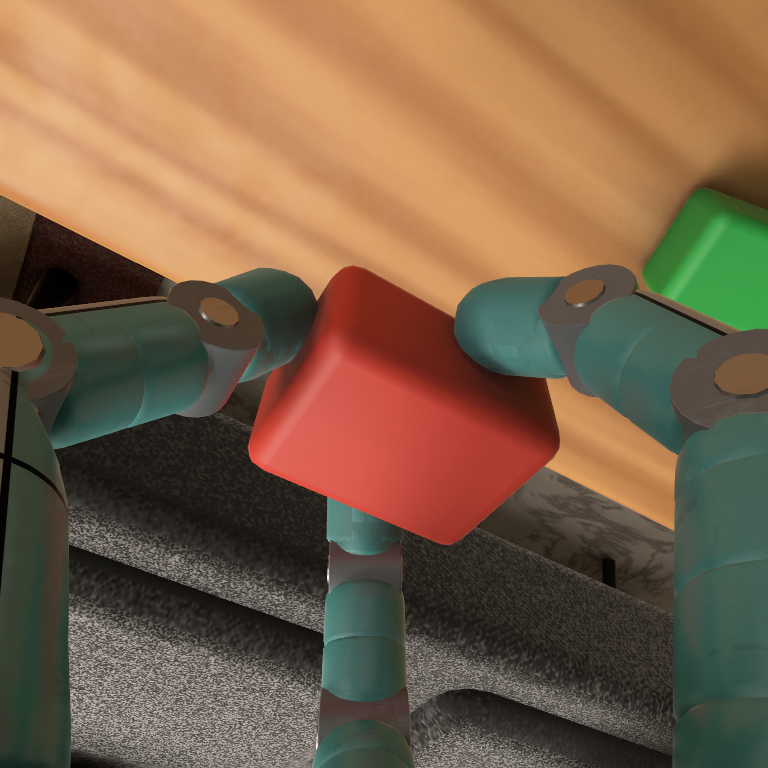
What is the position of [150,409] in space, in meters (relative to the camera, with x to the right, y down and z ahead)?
(-0.033, 0.004, 0.090)

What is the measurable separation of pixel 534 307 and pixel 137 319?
0.063 m

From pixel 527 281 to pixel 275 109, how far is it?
0.142 m

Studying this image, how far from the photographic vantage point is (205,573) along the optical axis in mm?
952

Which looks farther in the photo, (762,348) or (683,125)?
(683,125)

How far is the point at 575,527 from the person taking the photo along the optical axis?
1.591m

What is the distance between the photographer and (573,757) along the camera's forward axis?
3.891 ft

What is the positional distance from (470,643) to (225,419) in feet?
1.850

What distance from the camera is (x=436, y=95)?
214 millimetres

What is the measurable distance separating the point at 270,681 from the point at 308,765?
462mm

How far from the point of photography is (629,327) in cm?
9.2

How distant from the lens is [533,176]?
230mm

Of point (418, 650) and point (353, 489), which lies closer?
point (353, 489)

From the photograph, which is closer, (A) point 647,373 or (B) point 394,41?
(A) point 647,373

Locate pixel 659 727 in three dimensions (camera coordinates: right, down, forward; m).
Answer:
(0.524, 0.653, 1.218)

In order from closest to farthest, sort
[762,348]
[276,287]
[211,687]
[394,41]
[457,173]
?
[762,348]
[276,287]
[394,41]
[457,173]
[211,687]

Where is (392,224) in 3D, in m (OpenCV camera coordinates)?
(0.003, -0.060, 0.242)

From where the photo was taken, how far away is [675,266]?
0.740 ft

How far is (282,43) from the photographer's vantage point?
0.674 ft

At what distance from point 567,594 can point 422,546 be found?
0.349 m

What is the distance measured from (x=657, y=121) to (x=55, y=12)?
199 mm

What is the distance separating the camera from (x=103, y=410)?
8.3cm

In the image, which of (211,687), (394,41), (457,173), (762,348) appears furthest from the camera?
(211,687)
